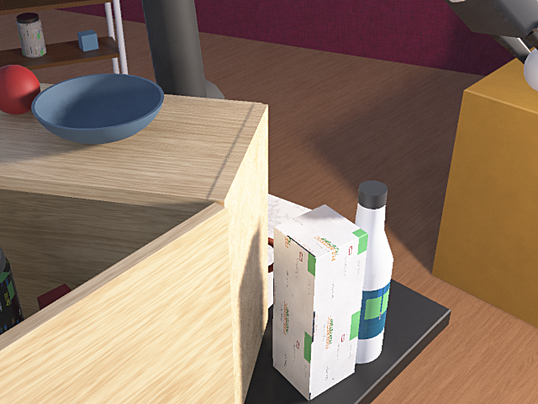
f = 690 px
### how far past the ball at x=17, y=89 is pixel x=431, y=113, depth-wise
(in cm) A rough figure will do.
249

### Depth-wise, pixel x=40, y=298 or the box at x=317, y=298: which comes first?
box at x=317, y=298

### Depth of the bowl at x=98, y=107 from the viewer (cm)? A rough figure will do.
70

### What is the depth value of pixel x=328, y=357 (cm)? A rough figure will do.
76

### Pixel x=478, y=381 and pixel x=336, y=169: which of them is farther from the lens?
pixel x=336, y=169

